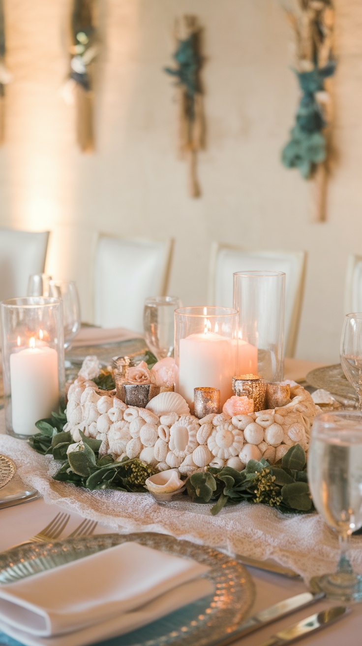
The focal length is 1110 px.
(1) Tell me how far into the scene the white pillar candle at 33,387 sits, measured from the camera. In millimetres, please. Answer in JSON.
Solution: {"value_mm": 2072}
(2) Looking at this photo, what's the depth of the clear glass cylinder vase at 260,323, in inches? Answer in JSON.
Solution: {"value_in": 80.5}
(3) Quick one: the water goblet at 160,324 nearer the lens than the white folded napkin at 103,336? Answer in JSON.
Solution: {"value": true}
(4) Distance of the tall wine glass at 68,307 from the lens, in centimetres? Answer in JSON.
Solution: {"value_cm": 252.6}
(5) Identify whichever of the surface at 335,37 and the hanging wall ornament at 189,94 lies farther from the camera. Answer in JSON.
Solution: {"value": "hanging wall ornament at 189,94"}
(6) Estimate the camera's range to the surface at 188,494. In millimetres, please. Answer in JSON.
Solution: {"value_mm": 1798}
